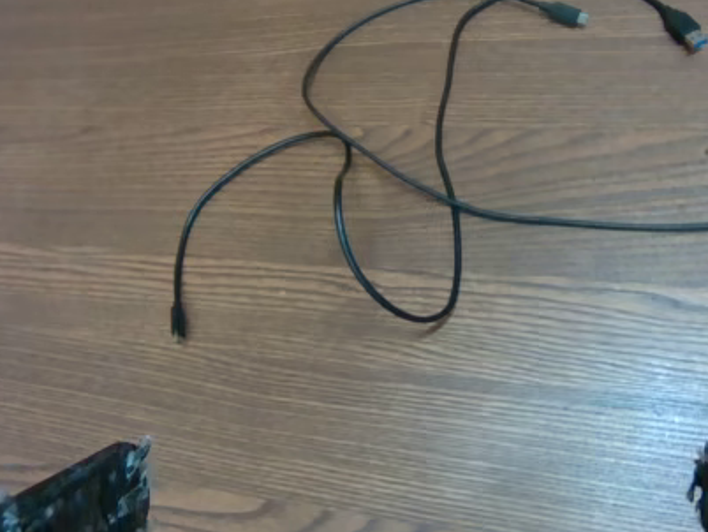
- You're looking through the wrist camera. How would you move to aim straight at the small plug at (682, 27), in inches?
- right by 7.6 inches and up by 2.0 inches
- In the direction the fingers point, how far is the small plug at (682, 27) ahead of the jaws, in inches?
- about 15.8 inches
